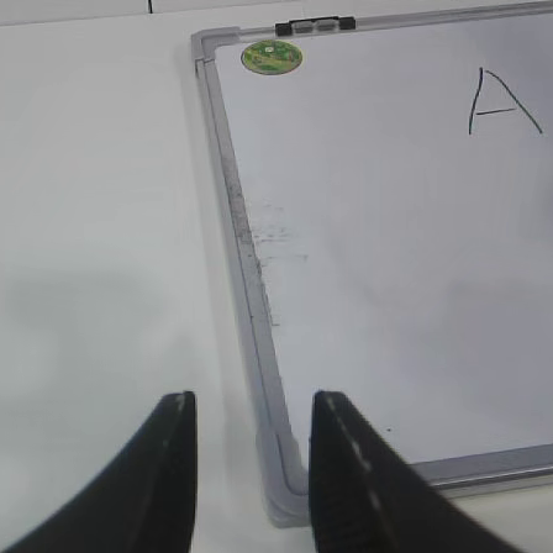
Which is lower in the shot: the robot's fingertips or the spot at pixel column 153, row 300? the robot's fingertips
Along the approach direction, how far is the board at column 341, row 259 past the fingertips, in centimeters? 27.4
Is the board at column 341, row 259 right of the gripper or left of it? right
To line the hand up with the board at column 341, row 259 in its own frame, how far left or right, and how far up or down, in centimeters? right by 6.1, down by 6.0
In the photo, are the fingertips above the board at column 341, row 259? no
